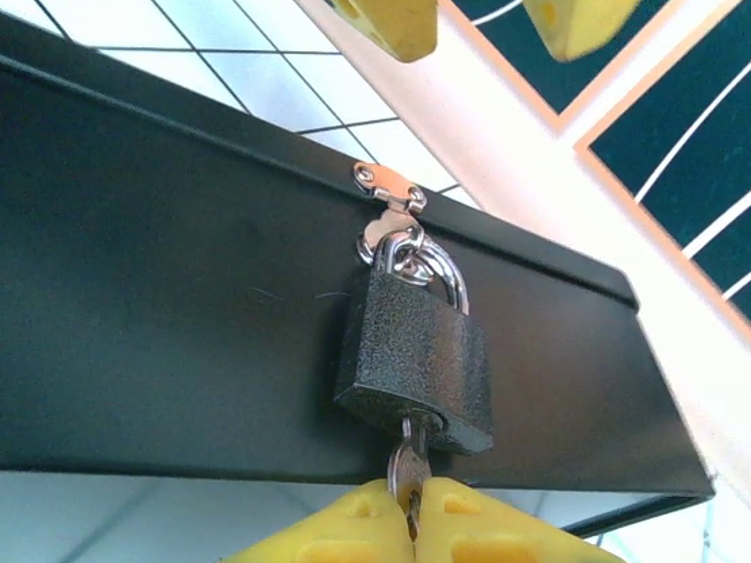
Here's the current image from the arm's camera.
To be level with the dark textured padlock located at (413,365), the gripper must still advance 1.7 centimeters.
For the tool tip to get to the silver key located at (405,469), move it 0.1 centimeters left, 0.8 centimeters up and 0.2 centimeters forward.
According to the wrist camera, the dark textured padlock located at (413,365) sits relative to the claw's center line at 1.9 centimeters up.
